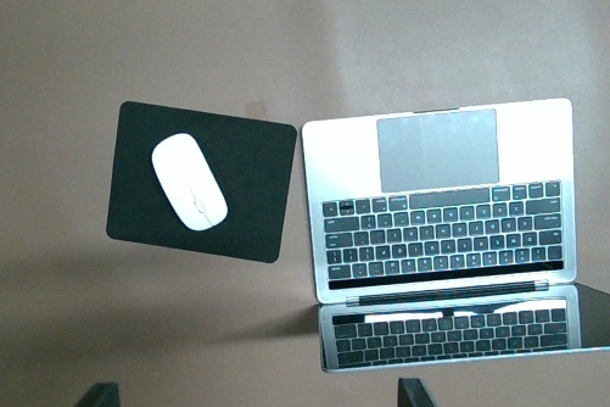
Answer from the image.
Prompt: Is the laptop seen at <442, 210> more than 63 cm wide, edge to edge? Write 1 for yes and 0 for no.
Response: 0

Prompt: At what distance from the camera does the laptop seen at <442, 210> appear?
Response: Roughly 0.54 m.

